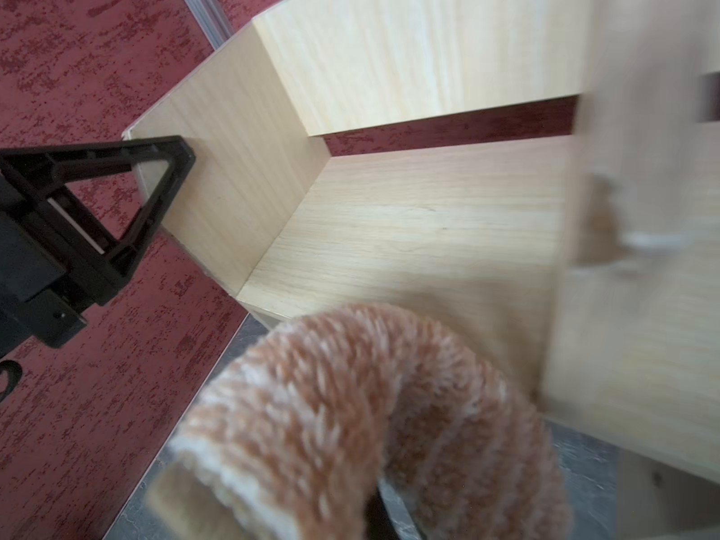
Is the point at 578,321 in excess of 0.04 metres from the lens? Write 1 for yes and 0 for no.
1
